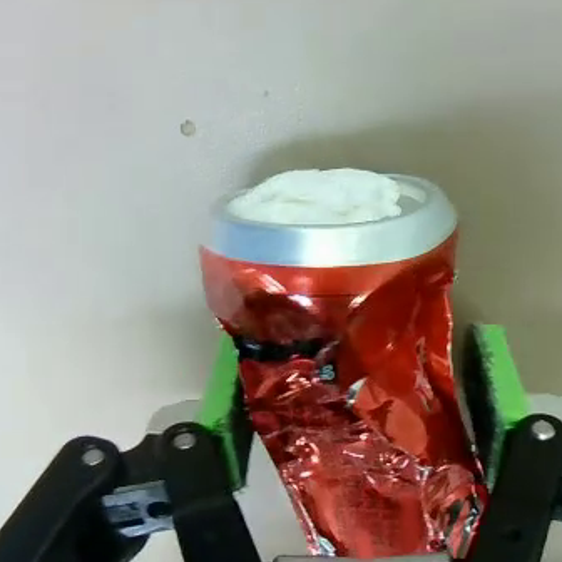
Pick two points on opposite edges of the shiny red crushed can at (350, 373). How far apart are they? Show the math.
True span ≈ 4.2 cm
Endpoints: (243, 385), (451, 362)
Span in the image = √((451 - 243)² + (385 - 362)²) = 209 px
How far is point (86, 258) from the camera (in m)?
0.158
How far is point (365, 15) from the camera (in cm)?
13.9
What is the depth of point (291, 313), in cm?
10.6
